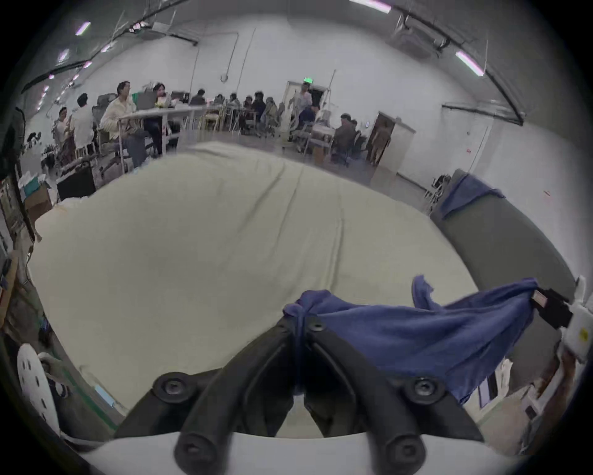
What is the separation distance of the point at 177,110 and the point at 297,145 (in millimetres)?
3157

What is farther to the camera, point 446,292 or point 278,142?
point 278,142

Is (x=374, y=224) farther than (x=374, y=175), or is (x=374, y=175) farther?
(x=374, y=175)

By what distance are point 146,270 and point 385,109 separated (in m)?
7.74

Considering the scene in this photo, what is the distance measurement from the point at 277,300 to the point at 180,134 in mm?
1781

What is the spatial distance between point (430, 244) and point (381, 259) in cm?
53.1

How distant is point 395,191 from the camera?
3981mm

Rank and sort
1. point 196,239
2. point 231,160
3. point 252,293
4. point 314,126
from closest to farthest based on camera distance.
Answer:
point 252,293 → point 196,239 → point 231,160 → point 314,126

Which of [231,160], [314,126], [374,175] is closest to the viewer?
[231,160]

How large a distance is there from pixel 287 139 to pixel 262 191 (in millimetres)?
4383

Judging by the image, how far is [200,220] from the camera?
0.48 meters

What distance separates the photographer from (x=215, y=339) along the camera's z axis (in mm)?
262

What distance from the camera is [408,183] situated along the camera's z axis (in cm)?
603.1

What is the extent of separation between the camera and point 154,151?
1.95 meters

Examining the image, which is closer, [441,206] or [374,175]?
[441,206]

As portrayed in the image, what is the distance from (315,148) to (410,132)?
495.4cm

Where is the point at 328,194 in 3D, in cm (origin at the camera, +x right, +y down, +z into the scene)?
(16.4, -22.8, 89.0)

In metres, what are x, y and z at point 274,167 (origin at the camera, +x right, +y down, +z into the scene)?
(-0.135, -0.424, 0.993)

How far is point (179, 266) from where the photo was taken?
1.145 feet

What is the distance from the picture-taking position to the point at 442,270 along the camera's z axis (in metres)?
0.66

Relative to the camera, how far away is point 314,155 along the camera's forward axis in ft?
12.07

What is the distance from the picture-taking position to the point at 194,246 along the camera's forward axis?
408 millimetres

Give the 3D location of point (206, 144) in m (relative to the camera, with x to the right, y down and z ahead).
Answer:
(-0.688, -0.713, 1.108)
